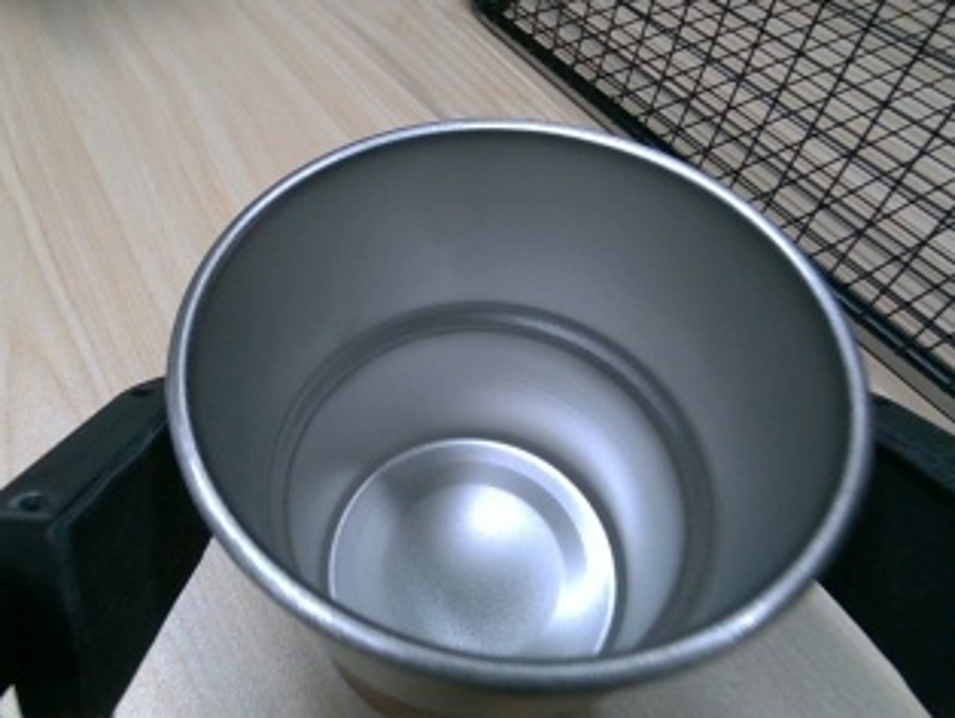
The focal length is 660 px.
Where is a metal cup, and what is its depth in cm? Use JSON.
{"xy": [521, 393], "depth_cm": 11.9}
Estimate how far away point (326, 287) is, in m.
0.093
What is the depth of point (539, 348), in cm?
11.1
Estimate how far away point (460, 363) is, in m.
0.117
